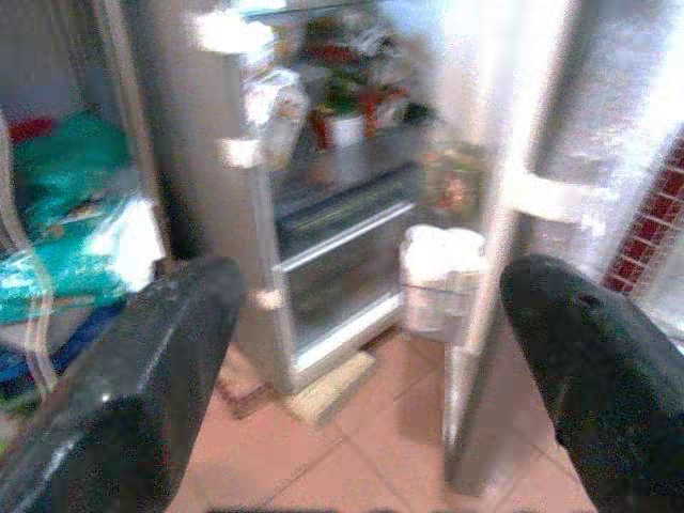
distance camera to the spot at (568, 123) = 0.334 meters.
foreground pick, the spot at (440, 232) vs the spot at (550, 130) = The spot at (550, 130).
the spot at (235, 138) camera range = 0.544 meters.
the spot at (140, 325) camera depth = 0.066 meters.
depth reading for the spot at (512, 304) = 0.098 meters.
camera depth of the spot at (202, 286) = 0.077 meters.
